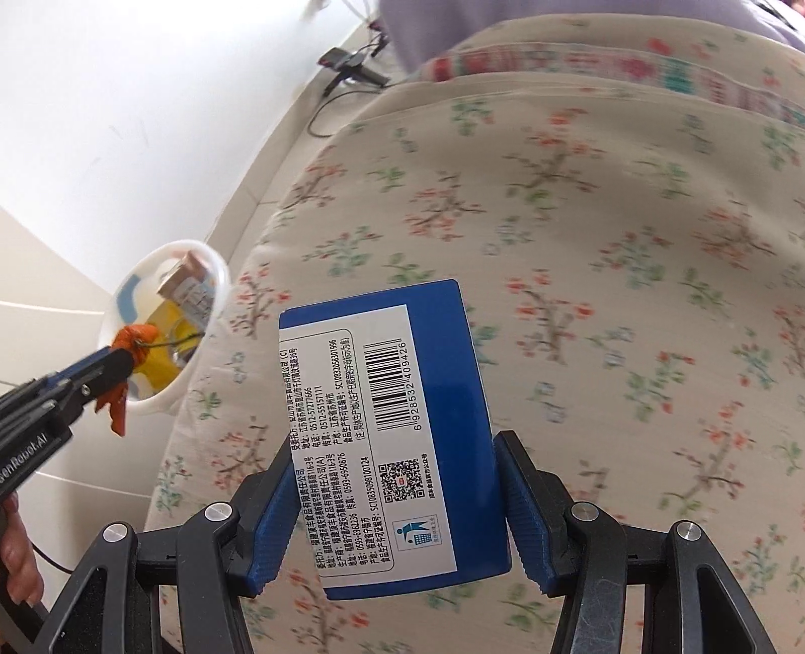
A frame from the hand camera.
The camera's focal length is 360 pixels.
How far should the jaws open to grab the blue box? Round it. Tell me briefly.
Around 6 cm, I'd say.
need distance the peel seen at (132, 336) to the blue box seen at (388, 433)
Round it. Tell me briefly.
About 18 cm, straight-line.
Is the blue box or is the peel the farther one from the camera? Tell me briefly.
the peel
